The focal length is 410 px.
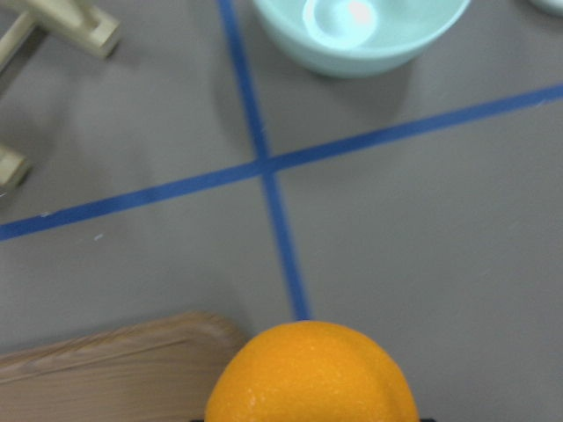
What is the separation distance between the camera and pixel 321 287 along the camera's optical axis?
0.851 ft

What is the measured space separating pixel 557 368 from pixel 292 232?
0.194 metres

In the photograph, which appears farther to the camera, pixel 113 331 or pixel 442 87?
pixel 442 87

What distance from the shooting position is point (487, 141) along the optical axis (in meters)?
0.277

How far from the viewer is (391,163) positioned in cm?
27.5

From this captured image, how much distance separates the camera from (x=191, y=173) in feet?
0.878

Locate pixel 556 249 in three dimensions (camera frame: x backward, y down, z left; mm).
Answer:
(-272, 24, -184)

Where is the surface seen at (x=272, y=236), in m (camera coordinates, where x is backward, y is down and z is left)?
(-0.262, 0.015, 0.006)

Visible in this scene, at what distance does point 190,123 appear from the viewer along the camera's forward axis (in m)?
0.272

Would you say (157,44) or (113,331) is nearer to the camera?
(113,331)

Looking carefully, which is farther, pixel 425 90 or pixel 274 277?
pixel 425 90

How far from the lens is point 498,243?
27.3 centimetres

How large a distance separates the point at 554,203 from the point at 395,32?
0.517 ft

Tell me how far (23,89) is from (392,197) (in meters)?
0.255

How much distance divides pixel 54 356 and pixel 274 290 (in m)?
0.135

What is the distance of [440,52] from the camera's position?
0.291 m

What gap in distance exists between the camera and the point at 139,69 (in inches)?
10.89

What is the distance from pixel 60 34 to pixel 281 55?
149 mm

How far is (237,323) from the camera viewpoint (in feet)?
0.833

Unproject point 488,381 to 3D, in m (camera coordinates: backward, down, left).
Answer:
(-0.260, 0.108, -0.132)

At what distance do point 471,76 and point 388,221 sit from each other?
119mm
